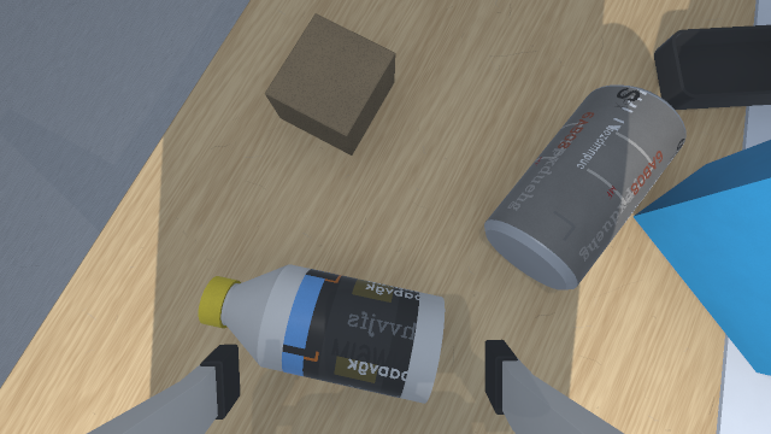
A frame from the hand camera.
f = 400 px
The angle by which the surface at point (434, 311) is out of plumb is 43 deg.
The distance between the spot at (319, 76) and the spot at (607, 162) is 184 millimetres.
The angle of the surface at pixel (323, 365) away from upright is 53 deg.
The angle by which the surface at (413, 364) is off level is 12 deg.
